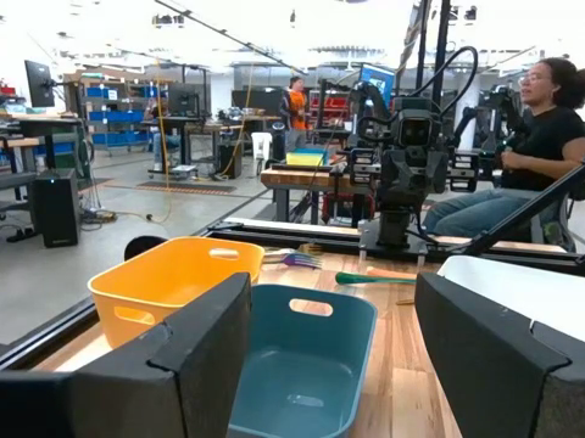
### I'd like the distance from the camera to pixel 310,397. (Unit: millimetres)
374 mm

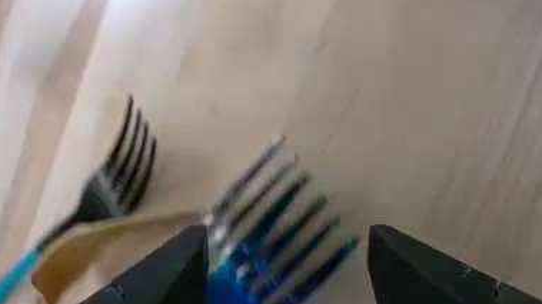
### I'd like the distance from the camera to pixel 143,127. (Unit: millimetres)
162 mm

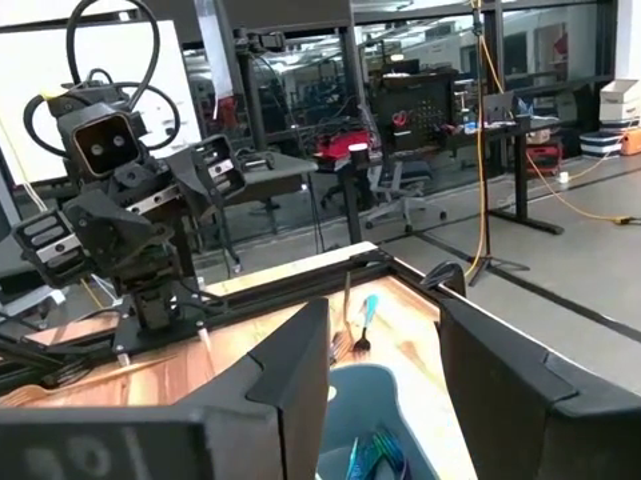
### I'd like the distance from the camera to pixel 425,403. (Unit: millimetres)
424 mm

